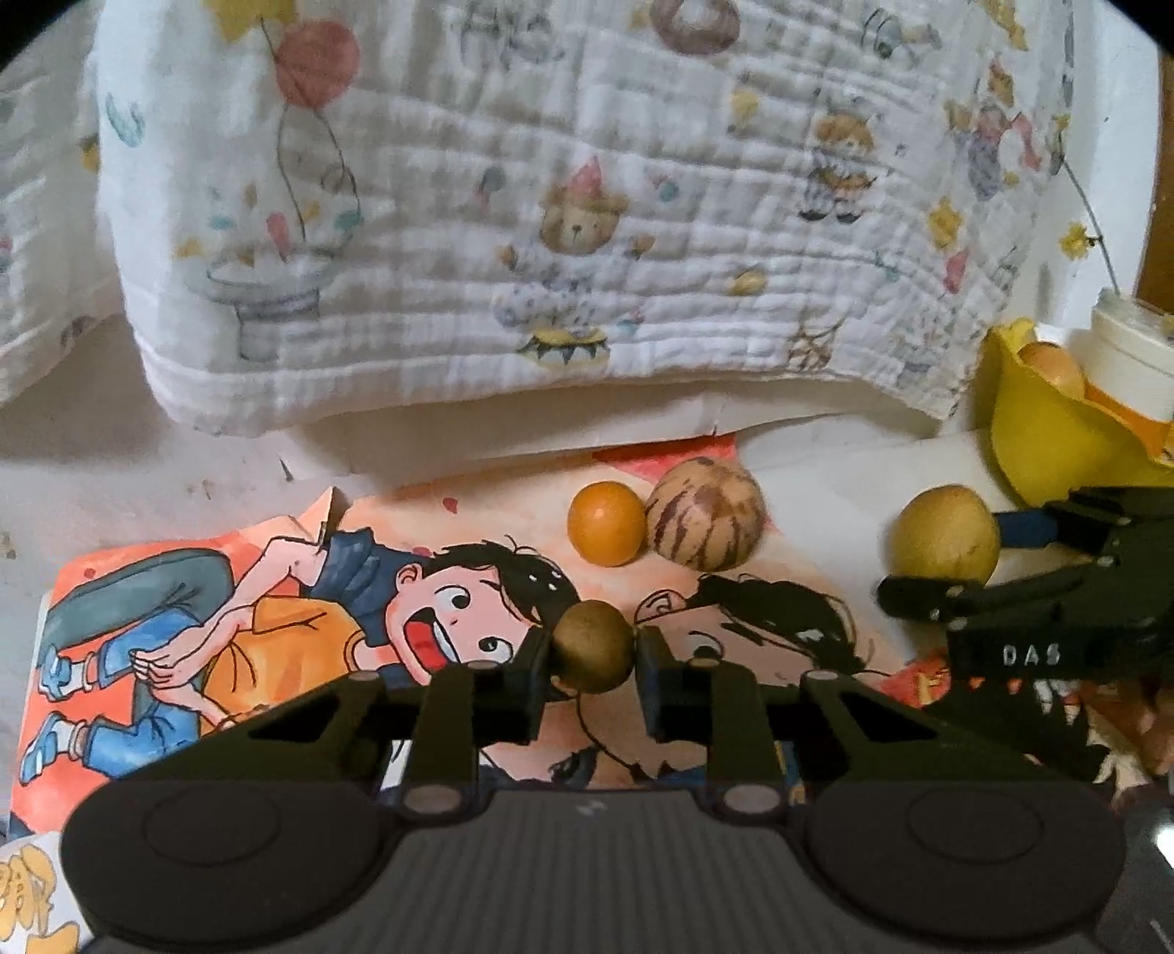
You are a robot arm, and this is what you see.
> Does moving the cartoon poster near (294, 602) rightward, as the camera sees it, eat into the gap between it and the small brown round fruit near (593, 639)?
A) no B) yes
B) yes
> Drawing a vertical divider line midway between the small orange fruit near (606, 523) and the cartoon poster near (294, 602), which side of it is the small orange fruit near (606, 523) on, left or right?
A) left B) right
B) right
